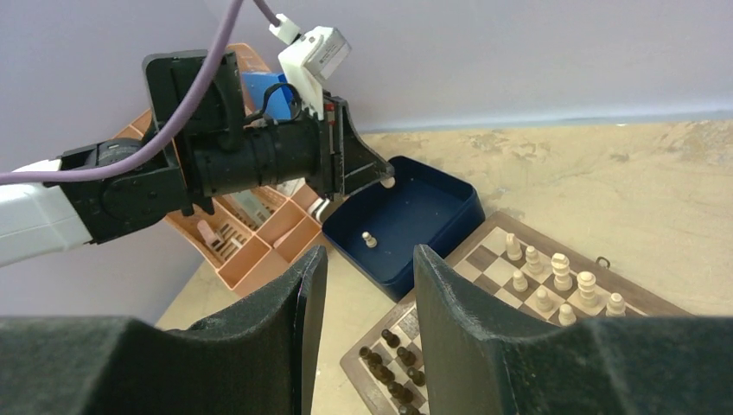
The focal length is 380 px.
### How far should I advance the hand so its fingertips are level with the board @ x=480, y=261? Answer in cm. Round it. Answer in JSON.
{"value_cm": 16}

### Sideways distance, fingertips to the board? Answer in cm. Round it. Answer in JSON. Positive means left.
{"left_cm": -13}

